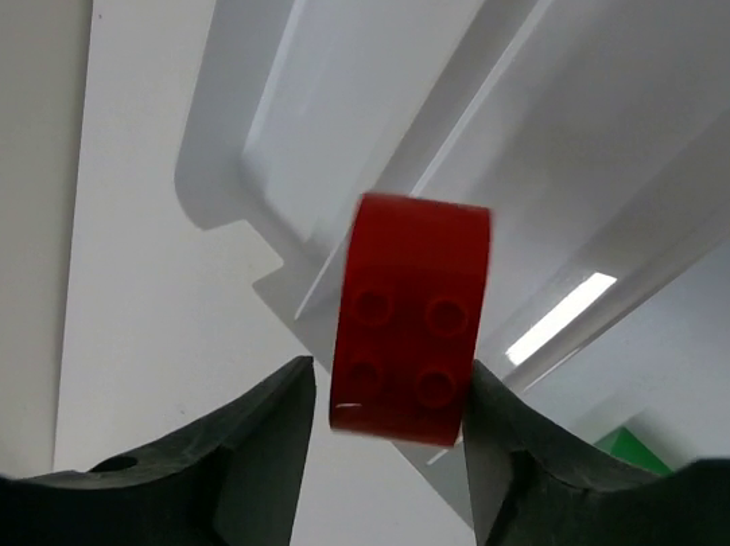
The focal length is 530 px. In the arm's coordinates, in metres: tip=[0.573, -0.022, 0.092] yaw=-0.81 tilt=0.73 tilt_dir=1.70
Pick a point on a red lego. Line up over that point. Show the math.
Red lego: pixel (411, 336)
Going straight down, the gripper lands at: (385, 370)
Gap right in the picture ≈ 0.016 m
Gap up in the picture ≈ 0.022 m
Picture right, in the arm's axes = (cos(yaw), sin(yaw)) = (cos(-0.81), sin(-0.81)) = (0.689, -0.724)
Picture up, in the arm's axes = (-sin(yaw), cos(yaw)) = (0.724, 0.689)
Move = gap right * picture right + gap up * picture up = 0.016 * (0.689, -0.724) + 0.022 * (0.724, 0.689) = (0.027, 0.004) m
New position = tip + move = (0.573, -0.022) + (0.027, 0.004) = (0.600, -0.018) m
Distance to move = sqrt(0.027^2 + 0.004^2) = 0.027 m
Lined up before moving (within 0.02 m)? 0.027 >= 0.02, so no
